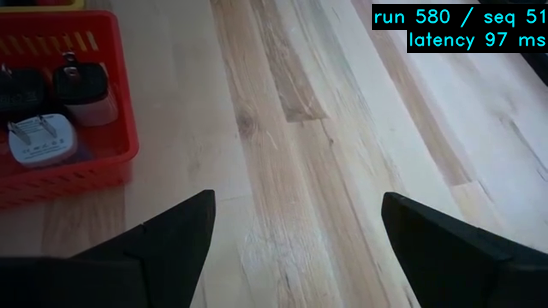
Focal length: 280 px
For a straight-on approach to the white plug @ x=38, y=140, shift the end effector 145 mm left and 9 mm up.
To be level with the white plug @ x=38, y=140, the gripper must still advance 54 mm.
